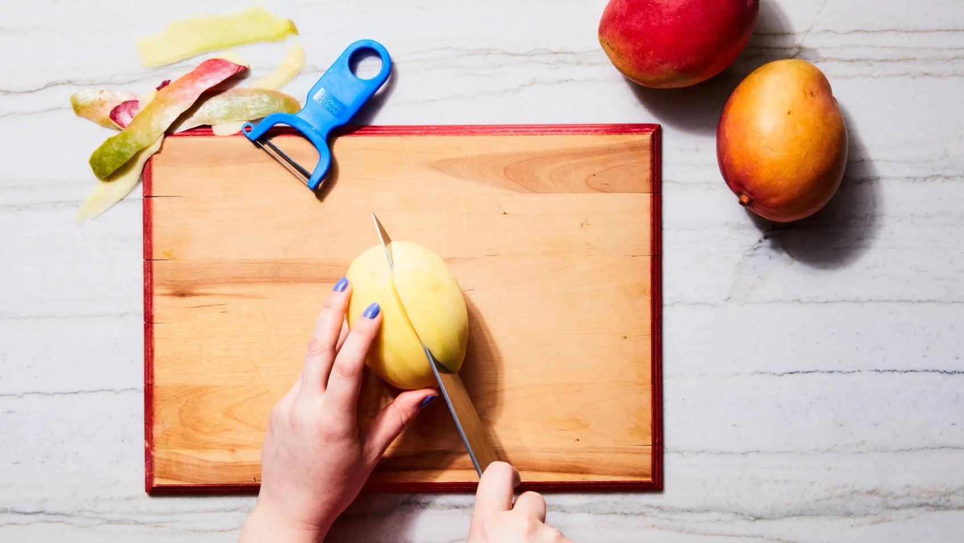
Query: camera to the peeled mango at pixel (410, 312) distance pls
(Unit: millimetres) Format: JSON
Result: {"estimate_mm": 476}
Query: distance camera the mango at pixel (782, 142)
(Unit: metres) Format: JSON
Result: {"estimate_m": 0.497}
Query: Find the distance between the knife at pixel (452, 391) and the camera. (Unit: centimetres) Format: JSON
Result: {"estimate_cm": 50.2}
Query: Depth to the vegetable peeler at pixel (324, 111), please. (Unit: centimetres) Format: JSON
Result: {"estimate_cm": 54.5}
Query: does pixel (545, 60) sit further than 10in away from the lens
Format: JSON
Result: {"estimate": true}
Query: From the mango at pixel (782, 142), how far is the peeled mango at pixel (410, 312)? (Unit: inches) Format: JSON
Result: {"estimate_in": 10.3}
